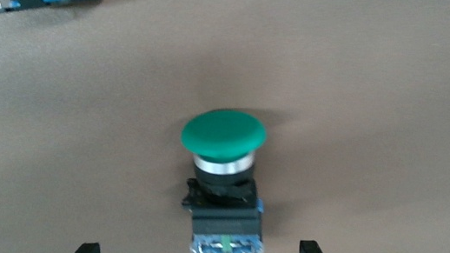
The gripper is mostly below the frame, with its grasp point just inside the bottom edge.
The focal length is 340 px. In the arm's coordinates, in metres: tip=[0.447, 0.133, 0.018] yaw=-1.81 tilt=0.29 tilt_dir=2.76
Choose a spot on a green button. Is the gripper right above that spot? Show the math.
Green button: at (221, 136)
Spot straight below the gripper: (203, 242)
Offset right in the image ≈ 0.011 m
Offset up in the image ≈ 0.057 m
Image right, in the arm's axes = (cos(yaw), sin(yaw)) = (cos(-1.81), sin(-1.81)) = (-0.237, -0.972)
Image up, in the arm's axes = (-sin(yaw), cos(yaw)) = (0.972, -0.237)
Move = offset right × image right + offset up × image up = 0.011 × (-0.237, -0.972) + 0.057 × (0.972, -0.237) = (0.053, -0.024) m
Target = tip + move = (0.447, 0.133) + (0.053, -0.024) = (0.500, 0.109) m
Length of the move = √(0.053² + (-0.024)²) = 0.058 m
Lined up (within 0.02 m)? 0.058 ≥ 0.02, so no
